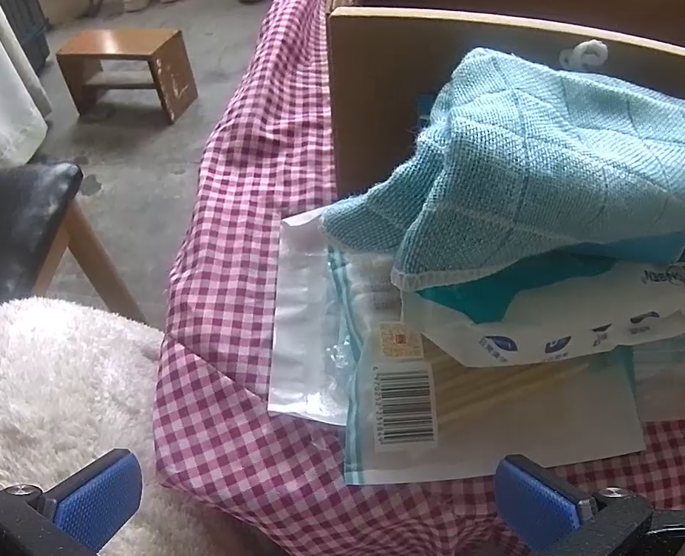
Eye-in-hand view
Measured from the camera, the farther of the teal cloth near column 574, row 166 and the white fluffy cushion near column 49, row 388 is the white fluffy cushion.
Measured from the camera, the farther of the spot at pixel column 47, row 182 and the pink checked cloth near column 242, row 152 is the spot at pixel column 47, row 182.
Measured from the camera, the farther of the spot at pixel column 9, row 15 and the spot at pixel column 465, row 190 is the spot at pixel column 9, row 15.
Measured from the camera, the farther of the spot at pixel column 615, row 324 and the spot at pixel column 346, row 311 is the spot at pixel column 346, row 311.
